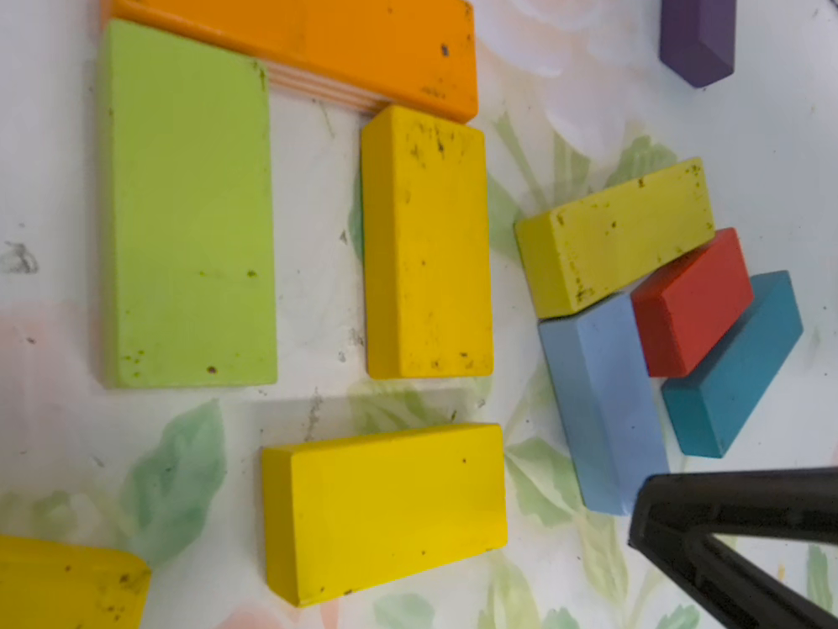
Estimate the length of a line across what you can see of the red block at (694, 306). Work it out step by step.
Real size: about 3.4 cm
Endpoints: (668, 265), (718, 342)
Apparent size = sqrt((718 - 668)^2 + (342 - 265)^2) = 92 px
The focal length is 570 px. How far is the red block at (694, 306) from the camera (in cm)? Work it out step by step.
Depth = focal length * real size / apparent size = 570 * 3.4 / 92 = 21.1 cm
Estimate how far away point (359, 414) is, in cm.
13.8
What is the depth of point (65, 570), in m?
0.09
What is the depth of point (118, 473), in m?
0.11
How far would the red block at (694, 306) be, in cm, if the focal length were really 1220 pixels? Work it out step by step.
Depth = focal length * real size / apparent size = 1220 * 3.4 / 92 = 45.1 cm
